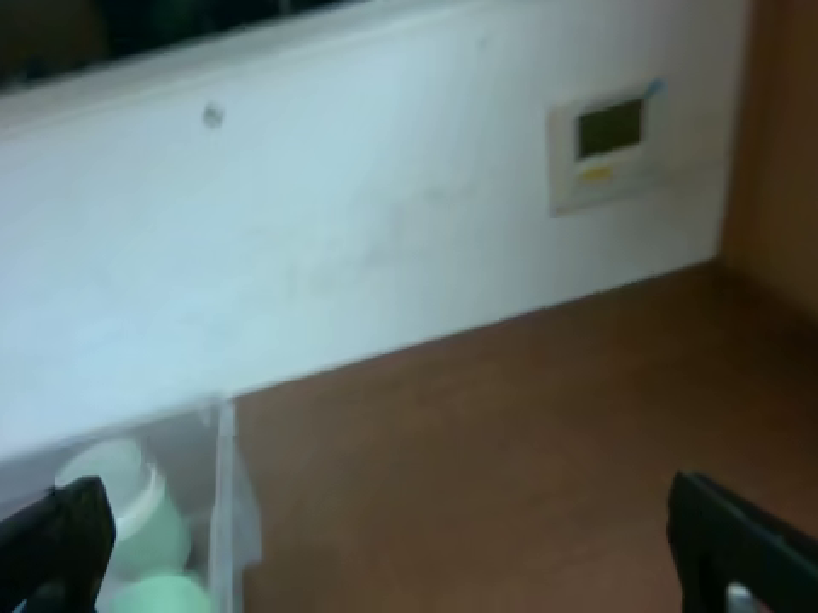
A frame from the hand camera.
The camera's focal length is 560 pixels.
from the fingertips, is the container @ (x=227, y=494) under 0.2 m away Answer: No
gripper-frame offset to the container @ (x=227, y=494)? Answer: Left: 0.109 m; down: 0.218 m; forward: 0.231 m
